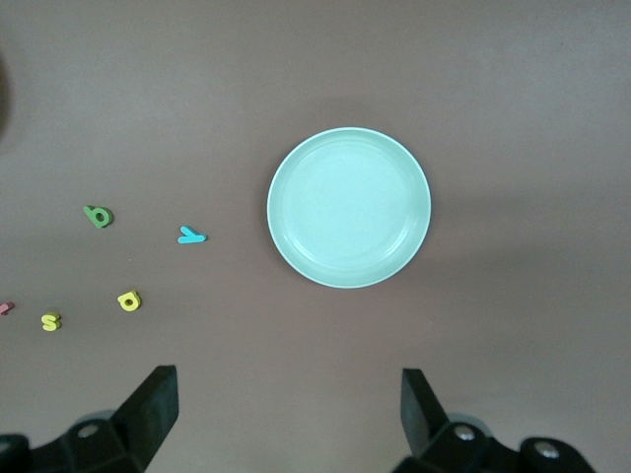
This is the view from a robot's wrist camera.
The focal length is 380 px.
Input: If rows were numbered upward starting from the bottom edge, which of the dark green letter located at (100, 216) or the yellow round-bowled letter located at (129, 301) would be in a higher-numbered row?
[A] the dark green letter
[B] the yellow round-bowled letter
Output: A
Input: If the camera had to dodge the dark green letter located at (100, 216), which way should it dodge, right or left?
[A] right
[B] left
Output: A
